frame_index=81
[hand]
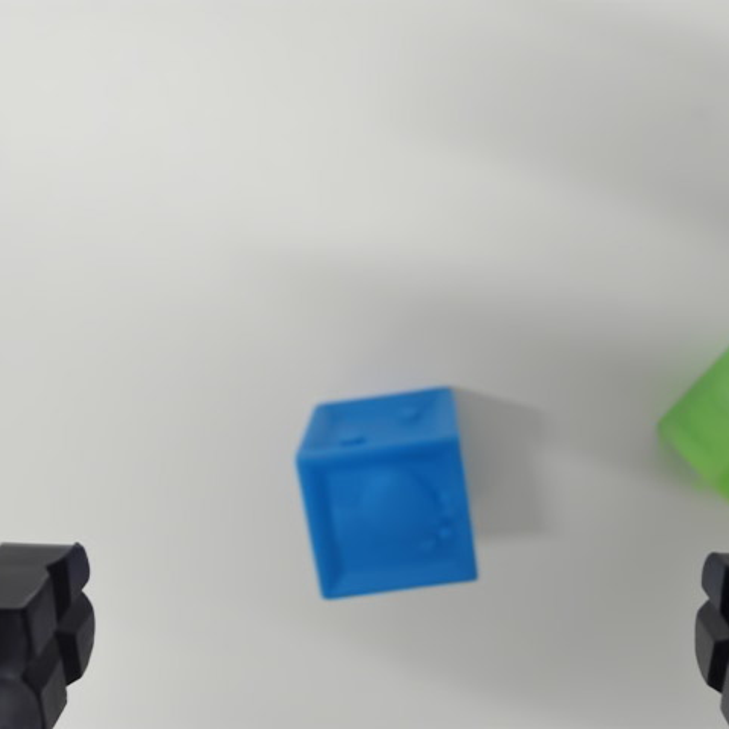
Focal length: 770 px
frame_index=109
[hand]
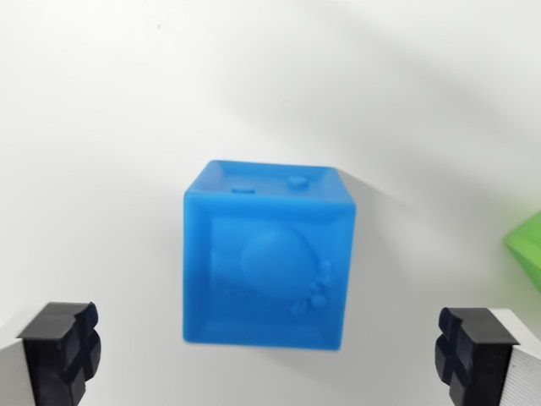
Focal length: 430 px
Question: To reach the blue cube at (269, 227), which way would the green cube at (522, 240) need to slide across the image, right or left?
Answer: left

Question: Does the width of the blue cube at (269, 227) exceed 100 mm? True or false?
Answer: false

